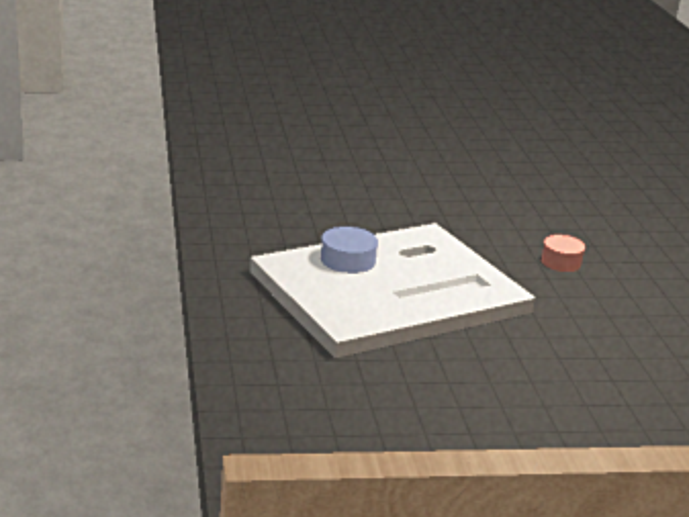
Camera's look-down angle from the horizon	27 deg
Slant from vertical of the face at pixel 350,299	90 deg
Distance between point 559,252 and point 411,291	176 mm
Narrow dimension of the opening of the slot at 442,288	24 mm
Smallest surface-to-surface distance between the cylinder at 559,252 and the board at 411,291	73 mm
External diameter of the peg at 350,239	54 mm
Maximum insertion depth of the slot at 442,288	9 mm
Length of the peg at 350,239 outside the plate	22 mm
